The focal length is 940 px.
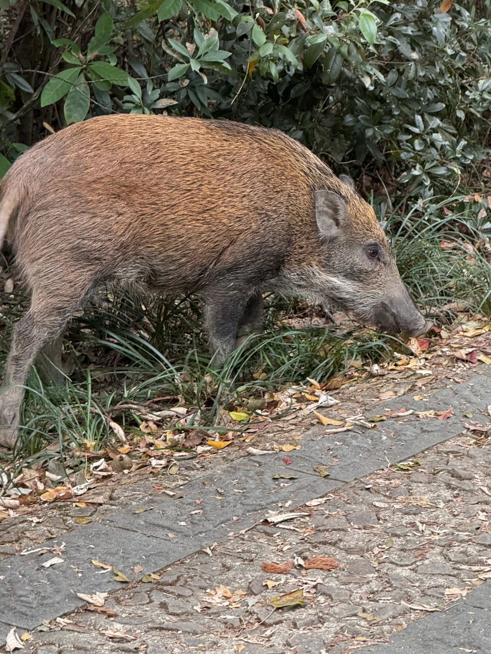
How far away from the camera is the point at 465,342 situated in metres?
6.39

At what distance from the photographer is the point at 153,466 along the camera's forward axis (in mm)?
4896

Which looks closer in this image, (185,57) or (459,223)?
(185,57)

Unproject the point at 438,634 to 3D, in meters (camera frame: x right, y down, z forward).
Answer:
(0.66, 1.06, 3.23)

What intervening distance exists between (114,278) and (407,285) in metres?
2.51

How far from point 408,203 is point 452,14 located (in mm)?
1676

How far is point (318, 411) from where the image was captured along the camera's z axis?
5442 millimetres

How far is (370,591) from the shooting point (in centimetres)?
364

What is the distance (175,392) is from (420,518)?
6.74ft

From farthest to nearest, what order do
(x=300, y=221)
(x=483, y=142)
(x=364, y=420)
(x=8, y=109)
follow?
1. (x=483, y=142)
2. (x=8, y=109)
3. (x=300, y=221)
4. (x=364, y=420)

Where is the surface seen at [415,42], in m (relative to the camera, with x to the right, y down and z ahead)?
(1.38, -2.31, 7.61)

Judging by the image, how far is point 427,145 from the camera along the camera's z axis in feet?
25.7

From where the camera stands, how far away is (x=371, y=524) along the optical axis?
4173 millimetres

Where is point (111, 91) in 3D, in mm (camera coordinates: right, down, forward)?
(-1124, -1972, 7864)

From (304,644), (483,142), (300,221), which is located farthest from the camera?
(483,142)

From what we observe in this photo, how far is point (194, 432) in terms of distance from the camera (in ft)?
17.3

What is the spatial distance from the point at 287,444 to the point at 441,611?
1.69m

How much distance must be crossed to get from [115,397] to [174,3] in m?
2.50

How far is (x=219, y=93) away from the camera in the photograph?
754cm

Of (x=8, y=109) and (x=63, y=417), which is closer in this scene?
(x=63, y=417)

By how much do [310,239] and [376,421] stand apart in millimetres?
1583

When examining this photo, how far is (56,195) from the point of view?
5.50 meters

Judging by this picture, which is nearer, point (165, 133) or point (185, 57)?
point (165, 133)
